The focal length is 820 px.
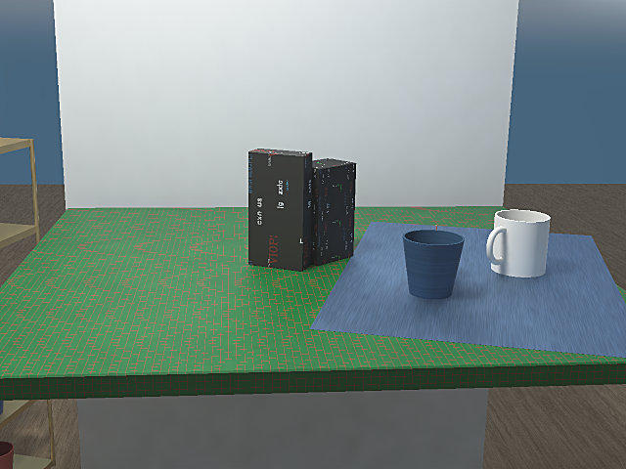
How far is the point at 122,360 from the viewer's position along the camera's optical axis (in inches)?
37.83

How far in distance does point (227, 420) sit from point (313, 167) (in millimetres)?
832

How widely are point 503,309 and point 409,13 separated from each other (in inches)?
31.53

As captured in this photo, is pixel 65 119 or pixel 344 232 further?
pixel 65 119

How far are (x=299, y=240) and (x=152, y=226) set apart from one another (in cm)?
40.4

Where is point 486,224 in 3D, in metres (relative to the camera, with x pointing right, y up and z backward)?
(0.347, 0.021, -1.644)

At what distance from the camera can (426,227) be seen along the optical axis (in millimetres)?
1610

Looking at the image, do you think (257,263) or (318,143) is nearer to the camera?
(257,263)

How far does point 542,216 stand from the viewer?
133.8 cm

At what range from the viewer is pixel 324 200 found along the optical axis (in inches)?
52.00

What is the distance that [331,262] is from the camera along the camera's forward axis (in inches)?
53.62

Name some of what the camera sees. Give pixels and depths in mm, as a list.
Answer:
- mug (518, 243): 1290 mm
- box (280, 208): 1297 mm

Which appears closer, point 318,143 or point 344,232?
point 344,232

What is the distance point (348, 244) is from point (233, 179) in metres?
0.468

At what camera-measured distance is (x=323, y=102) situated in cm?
174.6

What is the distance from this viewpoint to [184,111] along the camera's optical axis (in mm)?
1723

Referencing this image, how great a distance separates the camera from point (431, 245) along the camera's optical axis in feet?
3.796

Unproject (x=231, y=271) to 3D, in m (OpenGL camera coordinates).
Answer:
(-0.130, -0.058, -1.307)
